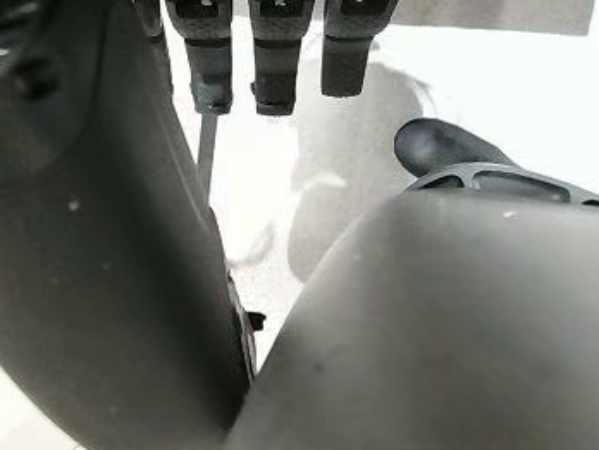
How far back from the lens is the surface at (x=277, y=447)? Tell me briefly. 7.1 centimeters or so.
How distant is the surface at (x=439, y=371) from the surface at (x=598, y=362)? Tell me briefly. About 2.3 centimeters, straight-line.
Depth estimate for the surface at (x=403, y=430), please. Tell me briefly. About 6.8 centimeters.
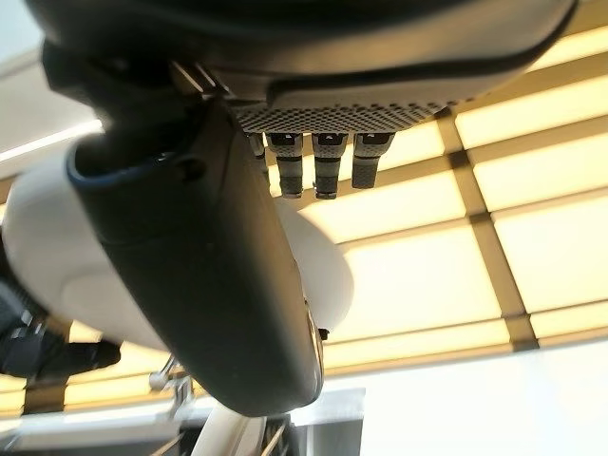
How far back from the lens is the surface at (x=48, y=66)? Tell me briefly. 4.4 centimeters or so.
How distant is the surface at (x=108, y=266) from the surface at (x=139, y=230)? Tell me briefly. About 13.5 centimeters, straight-line.
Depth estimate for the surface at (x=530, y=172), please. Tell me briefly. About 84.5 centimeters.
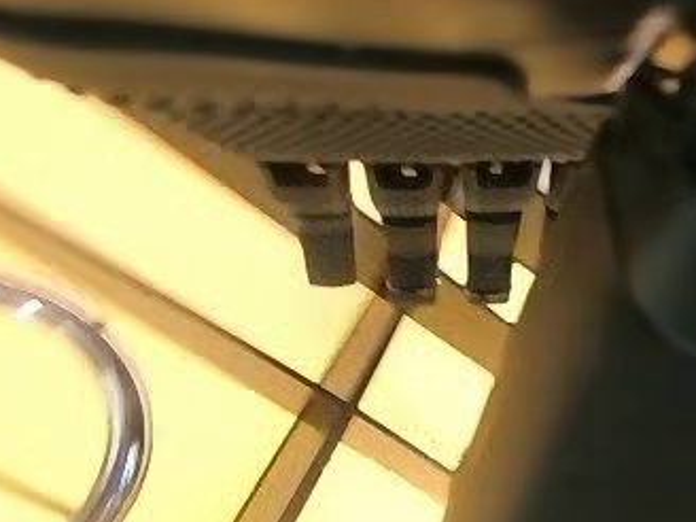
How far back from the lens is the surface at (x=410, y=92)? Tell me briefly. 6.4 centimeters or so.
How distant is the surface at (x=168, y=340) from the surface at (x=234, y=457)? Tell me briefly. About 11.8 centimeters, straight-line.
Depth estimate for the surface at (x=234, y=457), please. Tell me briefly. About 60.0 centimeters.
